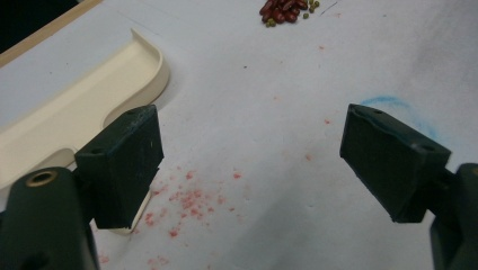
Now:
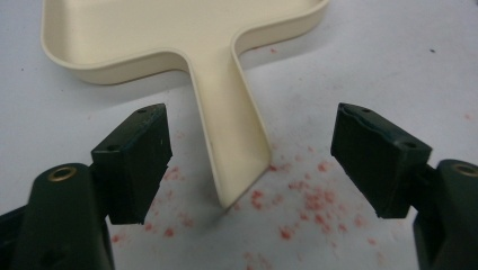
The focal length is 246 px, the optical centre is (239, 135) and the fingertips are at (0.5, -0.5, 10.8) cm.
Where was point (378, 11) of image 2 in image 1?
[206, 58]
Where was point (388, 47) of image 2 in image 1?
[217, 77]
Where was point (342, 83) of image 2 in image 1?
[192, 115]
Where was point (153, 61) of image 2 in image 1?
[55, 159]
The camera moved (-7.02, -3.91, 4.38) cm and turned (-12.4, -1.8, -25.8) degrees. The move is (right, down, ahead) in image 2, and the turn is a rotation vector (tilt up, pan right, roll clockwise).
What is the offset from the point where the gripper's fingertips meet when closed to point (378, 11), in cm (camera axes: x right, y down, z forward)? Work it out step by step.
Same point in image 1: (206, 58)
Lens distortion: small
Without the rotation = (206, 58) rotated by (12.4, 1.8, 25.8) degrees = (264, -10)
Shift in x = 264 - 378 = -114 px
Pixels from centre = 264 - 239 = 25 px
Depth = (focal length × move right - pixels from centre × move ahead) / shift = (246 × (-7.02) - 25 × 4.38) / (-114) = (-1726.92 - 109.5) / (-114) = -1836.42 / (-114) = 16.1 cm
Right of the camera = (x - centre x) × depth / focal length = (378 - 239) × 16.1 / 246 = 9.1 cm
Down from the camera = (y - centre y) × depth / focal length = (11 - 135) × 16.1 / 246 = -8.1 cm
Offset = (right, down, depth) - fingertips = (9.1, -8.1, 16.1) - (0.5, -0.5, 10.8) = (8.6, -7.6, 5.3) cm
Is that point where the fingertips would close? no
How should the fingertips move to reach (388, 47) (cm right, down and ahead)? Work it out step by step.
Same point in image 1: (217, 77)
Lens distortion: small
Without the rotation = (217, 77) rotated by (12.4, 1.8, 25.8) degrees = (265, 16)
Shift in x = 265 - 388 = -123 px
Pixels from centre = 265 - 239 = 26 px
Depth = (focal length × move right - pixels from centre × move ahead) / shift = (246 × (-7.02) - 26 × 4.38) / (-123) = (-1726.92 - 113.88) / (-123) = -1840.8 / (-123) = 15.0 cm
Right of the camera = (x - centre x) × depth / focal length = (388 - 239) × 15.0 / 246 = 9.1 cm
Down from the camera = (y - centre y) × depth / focal length = (47 - 135) × 15.0 / 246 = -5.4 cm
Offset = (right, down, depth) - fingertips = (9.1, -5.4, 15.0) - (0.5, -0.5, 10.8) = (8.6, -4.9, 4.2) cm
Is that point where the fingertips would close? no
